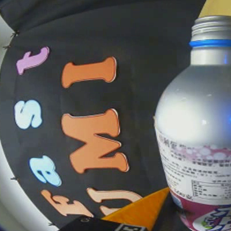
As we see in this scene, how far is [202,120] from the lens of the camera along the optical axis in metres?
0.068

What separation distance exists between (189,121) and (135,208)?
78 millimetres

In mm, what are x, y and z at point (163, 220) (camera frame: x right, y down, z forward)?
(21, 70, 93)

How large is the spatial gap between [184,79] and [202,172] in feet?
0.164

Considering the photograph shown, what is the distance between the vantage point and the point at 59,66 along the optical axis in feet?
2.362

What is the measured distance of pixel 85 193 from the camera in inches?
29.80

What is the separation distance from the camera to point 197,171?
0.076 metres

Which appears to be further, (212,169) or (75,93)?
(75,93)

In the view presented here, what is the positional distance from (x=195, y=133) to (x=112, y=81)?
603 mm

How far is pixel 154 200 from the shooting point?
0.117 meters

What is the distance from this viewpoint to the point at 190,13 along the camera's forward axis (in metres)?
0.552

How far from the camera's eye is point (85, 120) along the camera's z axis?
27.68 inches

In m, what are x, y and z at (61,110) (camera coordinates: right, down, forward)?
(-0.222, -0.025, 0.731)

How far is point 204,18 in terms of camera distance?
72 millimetres

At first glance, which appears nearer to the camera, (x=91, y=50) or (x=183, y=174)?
(x=183, y=174)

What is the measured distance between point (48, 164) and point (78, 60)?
491 millimetres
